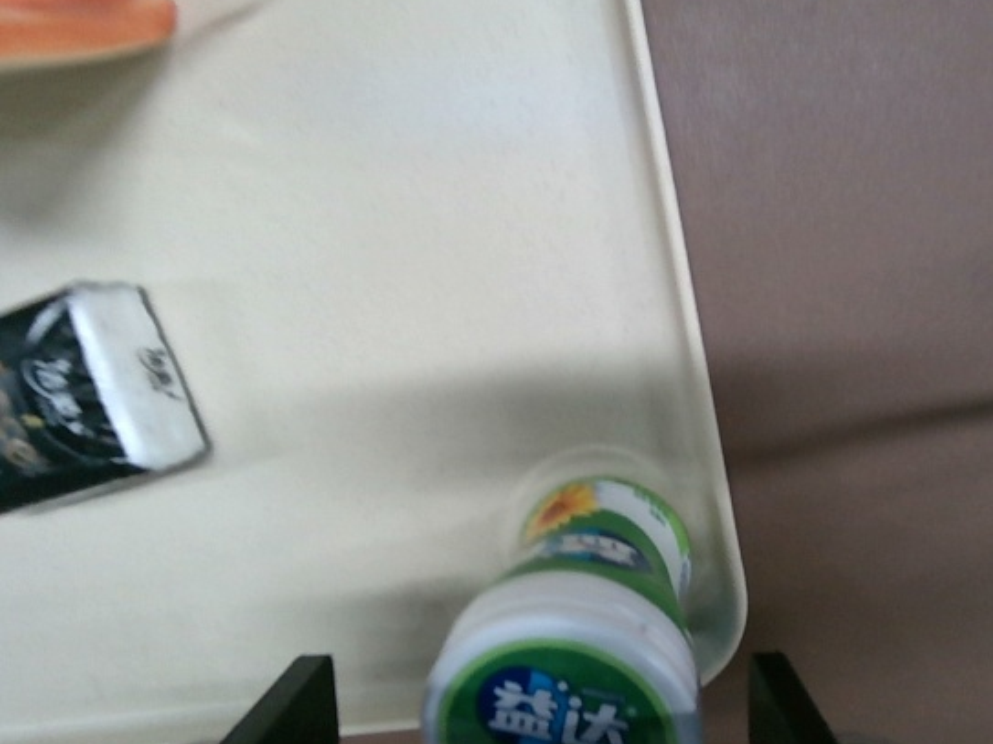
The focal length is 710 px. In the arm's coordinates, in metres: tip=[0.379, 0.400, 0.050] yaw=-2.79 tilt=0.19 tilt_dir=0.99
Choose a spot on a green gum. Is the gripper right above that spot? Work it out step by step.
Green gum: pixel (582, 682)
Spot straight below the gripper: (549, 661)
Error right in the picture ≈ 0.013 m
Error up in the picture ≈ 0.014 m (measured in the arm's xy plane; from this camera angle, the point appears below the landing spot)
Picture right, in the arm's axes = (cos(yaw), sin(yaw)) = (cos(-2.79), sin(-2.79)) = (-0.939, -0.344)
Picture up, in the arm's axes = (-sin(yaw), cos(yaw)) = (0.344, -0.939)
Move = error right × picture right + error up × picture up = 0.013 × (-0.939, -0.344) + 0.014 × (0.344, -0.939) = (-0.007, -0.018) m
Goal = tip + move = (0.379, 0.400) + (-0.007, -0.018) = (0.372, 0.382) m
Length of the move = √((-0.007)² + (-0.018)²) = 0.019 m
Lined up (within 0.02 m)? 0.019 < 0.02, so yes
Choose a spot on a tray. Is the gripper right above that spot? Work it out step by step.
Tray: pixel (368, 439)
Spot straight below the gripper: (549, 661)
Error right in the picture ≈ -0.067 m
Error up in the picture ≈ 0.033 m
Picture right, in the arm's axes = (cos(yaw), sin(yaw)) = (cos(-2.79), sin(-2.79)) = (-0.939, -0.344)
Picture up, in the arm's axes = (-sin(yaw), cos(yaw)) = (0.344, -0.939)
Move = error right × picture right + error up × picture up = -0.067 × (-0.939, -0.344) + 0.033 × (0.344, -0.939) = (0.074, -0.008) m
Goal = tip + move = (0.379, 0.400) + (0.074, -0.008) = (0.453, 0.392) m
Length of the move = √(0.074² + (-0.008)²) = 0.074 m
Lined up (within 0.02 m)? 0.074 ≥ 0.02, so no
